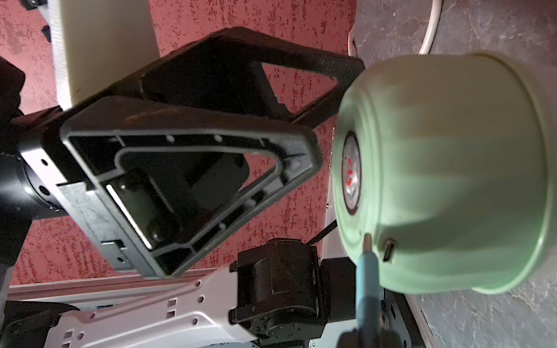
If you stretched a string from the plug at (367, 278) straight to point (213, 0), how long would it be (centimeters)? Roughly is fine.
Approx. 55 cm.
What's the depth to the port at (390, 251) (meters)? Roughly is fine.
Approx. 0.11 m.
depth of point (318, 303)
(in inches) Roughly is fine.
Approx. 15 in.
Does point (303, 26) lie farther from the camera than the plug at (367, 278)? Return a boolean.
True
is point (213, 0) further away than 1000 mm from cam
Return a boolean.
False
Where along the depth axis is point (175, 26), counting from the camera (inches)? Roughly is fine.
Approx. 23 in.
